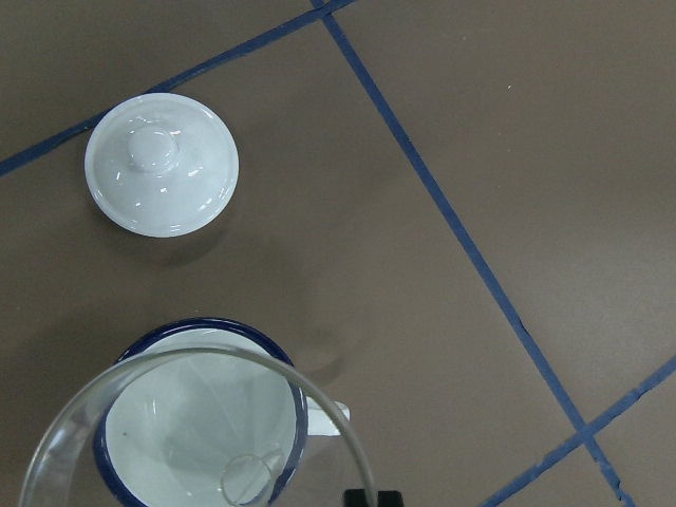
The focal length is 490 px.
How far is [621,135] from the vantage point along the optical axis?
41.7 cm

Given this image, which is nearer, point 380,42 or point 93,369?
point 93,369

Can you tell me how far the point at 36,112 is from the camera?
0.361 metres

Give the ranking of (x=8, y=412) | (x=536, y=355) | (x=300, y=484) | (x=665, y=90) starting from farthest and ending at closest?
1. (x=665, y=90)
2. (x=536, y=355)
3. (x=8, y=412)
4. (x=300, y=484)

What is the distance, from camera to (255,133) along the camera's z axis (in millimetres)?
380

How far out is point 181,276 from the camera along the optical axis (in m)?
0.360

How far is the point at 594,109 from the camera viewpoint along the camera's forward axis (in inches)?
16.42

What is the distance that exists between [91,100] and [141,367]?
0.234 meters

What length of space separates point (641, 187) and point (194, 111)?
36.8 centimetres

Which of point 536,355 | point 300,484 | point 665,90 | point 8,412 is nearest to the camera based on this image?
point 300,484

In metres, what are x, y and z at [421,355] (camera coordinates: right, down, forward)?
(0.063, 0.075, 0.373)

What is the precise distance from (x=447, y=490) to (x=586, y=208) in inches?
9.83

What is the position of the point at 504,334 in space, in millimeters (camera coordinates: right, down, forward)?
(129, 61, 383)

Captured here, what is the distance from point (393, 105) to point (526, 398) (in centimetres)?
25.3

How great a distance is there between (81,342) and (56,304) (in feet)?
0.106

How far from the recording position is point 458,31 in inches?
16.19

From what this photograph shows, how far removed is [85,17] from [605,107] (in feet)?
1.406

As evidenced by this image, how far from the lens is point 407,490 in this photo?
0.360 metres

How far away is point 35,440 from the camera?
1.091ft

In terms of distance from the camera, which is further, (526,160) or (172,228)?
(526,160)

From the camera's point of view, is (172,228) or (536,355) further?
(536,355)

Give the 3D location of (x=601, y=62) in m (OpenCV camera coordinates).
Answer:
(0.228, -0.168, 0.424)

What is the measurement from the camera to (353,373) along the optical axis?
0.365 meters
